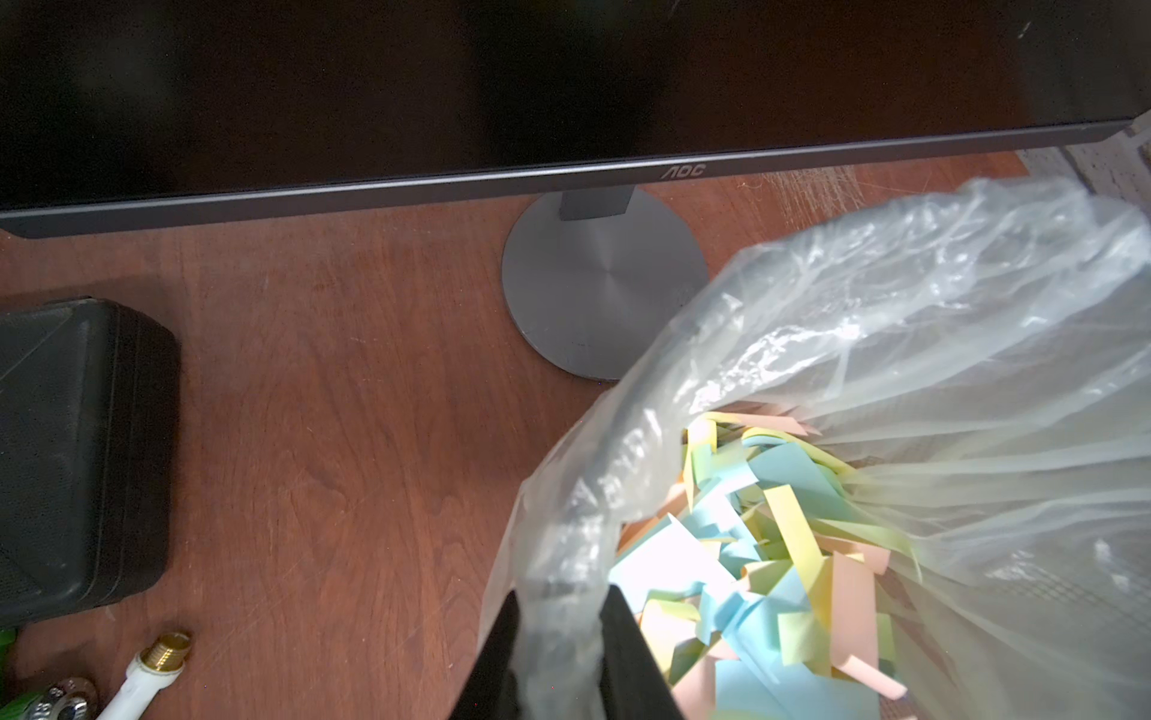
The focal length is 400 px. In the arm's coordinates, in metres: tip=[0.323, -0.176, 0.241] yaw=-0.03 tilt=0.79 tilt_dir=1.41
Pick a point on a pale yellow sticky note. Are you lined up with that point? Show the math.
Pale yellow sticky note: pixel (805, 553)
Going straight down, the gripper lands at: (568, 593)
Offset right in the picture ~ 0.114 m
Offset up in the picture ~ -0.001 m
Picture right, in the arm's axes = (cos(yaw), sin(yaw)) = (cos(-0.03), sin(-0.03)) = (1.000, -0.030)
Picture up, in the arm's axes = (-sin(yaw), cos(yaw)) = (0.030, 1.000)
Move = offset right * picture right + offset up * picture up = 0.114 * (1.000, -0.030) + (-0.001) * (0.030, 1.000) = (0.114, -0.004) m
New position = tip + move = (0.323, -0.176) + (0.114, -0.004) = (0.437, -0.180) m
Length of the move = sqrt(0.114**2 + (-0.004)**2) = 0.114 m
Lined up (within 0.02 m)? 0.114 >= 0.02, so no
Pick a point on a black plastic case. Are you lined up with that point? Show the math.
Black plastic case: pixel (90, 361)
Going straight down, the gripper lands at: (568, 593)
Offset right in the picture ~ -0.278 m
Offset up in the picture ~ 0.100 m
Picture right, in the arm's axes = (cos(yaw), sin(yaw)) = (cos(-0.03), sin(-0.03)) = (1.000, -0.030)
Picture up, in the arm's axes = (-sin(yaw), cos(yaw)) = (0.030, 1.000)
Move = offset right * picture right + offset up * picture up = -0.278 * (1.000, -0.030) + 0.100 * (0.030, 1.000) = (-0.275, 0.108) m
New position = tip + move = (0.323, -0.176) + (-0.275, 0.108) = (0.048, -0.068) m
Length of the move = sqrt((-0.275)**2 + 0.108**2) = 0.295 m
Lined up (within 0.02 m)? 0.295 >= 0.02, so no
